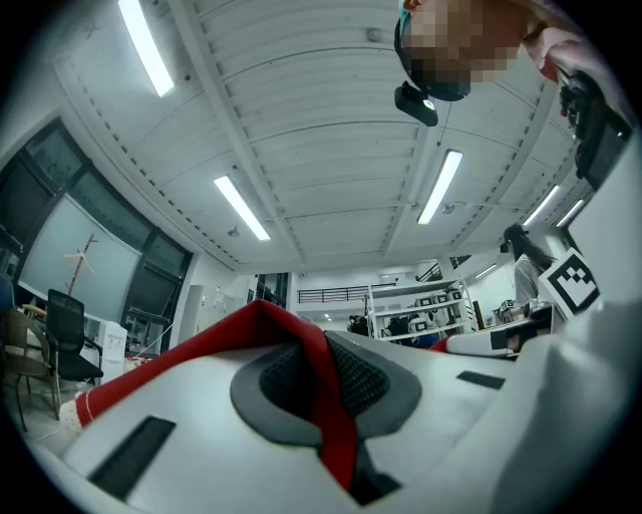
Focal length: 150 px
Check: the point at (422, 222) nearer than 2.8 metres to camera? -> yes
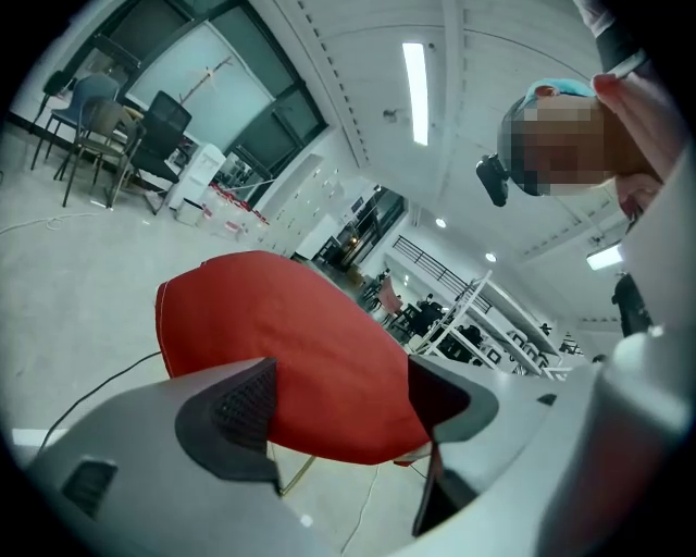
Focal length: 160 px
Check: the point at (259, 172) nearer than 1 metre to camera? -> no
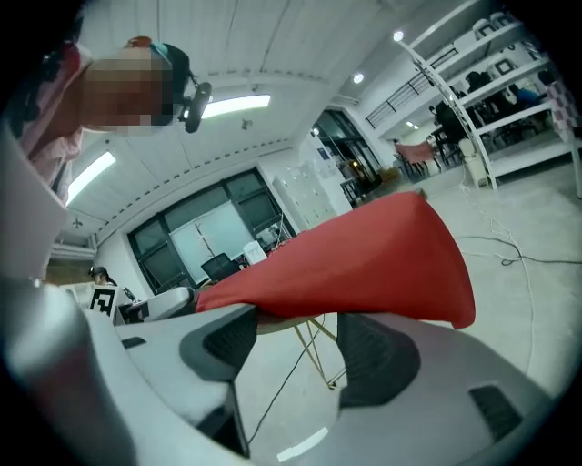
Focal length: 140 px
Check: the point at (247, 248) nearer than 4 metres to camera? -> yes
